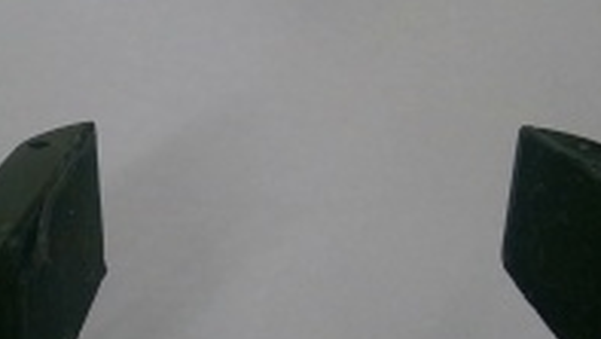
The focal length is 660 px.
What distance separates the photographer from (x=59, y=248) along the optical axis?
0.081 m

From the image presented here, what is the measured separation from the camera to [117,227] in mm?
158

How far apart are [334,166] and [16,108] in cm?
8.9

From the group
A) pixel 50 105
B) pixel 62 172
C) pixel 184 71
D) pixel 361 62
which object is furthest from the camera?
pixel 361 62

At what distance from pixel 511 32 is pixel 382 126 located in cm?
8.1

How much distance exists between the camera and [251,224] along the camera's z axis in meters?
0.174

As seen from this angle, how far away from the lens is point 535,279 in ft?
0.339

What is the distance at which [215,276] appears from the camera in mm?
163

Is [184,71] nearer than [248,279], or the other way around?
[248,279]

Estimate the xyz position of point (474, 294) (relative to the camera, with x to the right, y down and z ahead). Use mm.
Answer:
(48, 35, 192)

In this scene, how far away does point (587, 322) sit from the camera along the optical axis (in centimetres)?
9.0

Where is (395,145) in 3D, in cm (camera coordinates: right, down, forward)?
(2.8, -0.8, 20.6)

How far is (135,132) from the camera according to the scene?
6.78 inches

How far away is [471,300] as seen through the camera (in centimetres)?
19.0

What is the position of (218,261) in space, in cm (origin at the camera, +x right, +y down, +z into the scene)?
(-2.1, 2.3, 16.5)

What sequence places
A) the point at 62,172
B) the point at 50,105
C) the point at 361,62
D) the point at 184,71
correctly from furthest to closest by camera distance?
the point at 361,62
the point at 184,71
the point at 50,105
the point at 62,172

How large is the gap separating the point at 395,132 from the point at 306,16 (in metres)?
0.048

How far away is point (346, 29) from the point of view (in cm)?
22.2

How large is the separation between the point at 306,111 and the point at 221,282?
61 mm

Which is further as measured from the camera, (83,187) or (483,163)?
(483,163)

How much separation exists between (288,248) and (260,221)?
0.010 meters

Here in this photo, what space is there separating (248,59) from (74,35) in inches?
2.03

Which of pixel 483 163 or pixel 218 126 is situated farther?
pixel 483 163
